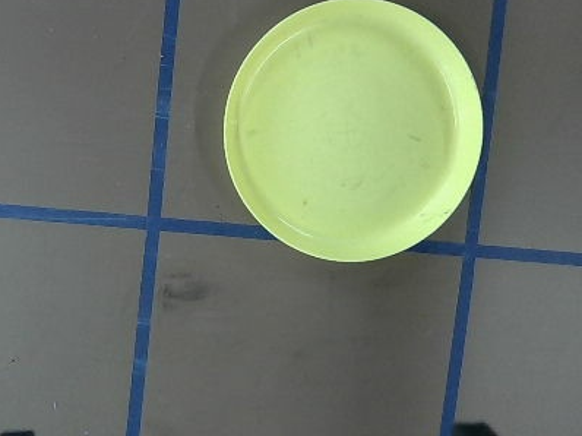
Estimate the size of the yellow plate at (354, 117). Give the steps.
True size ≈ 18.3 cm
Edge pixels: (260, 222), (445, 37)
Apparent size = √((445 - 260)² + (222 - 37)²) = 262 px
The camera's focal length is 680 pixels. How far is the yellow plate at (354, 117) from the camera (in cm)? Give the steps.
Depth = focal length × true size / apparent size = 680 × 18.3 / 262 = 47.5 cm
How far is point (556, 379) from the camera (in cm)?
51.6
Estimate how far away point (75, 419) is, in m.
0.499
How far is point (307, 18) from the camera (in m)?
0.470
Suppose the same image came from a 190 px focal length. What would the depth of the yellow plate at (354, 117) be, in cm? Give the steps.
Depth = focal length × true size / apparent size = 190 × 18.3 / 262 = 13.3 cm
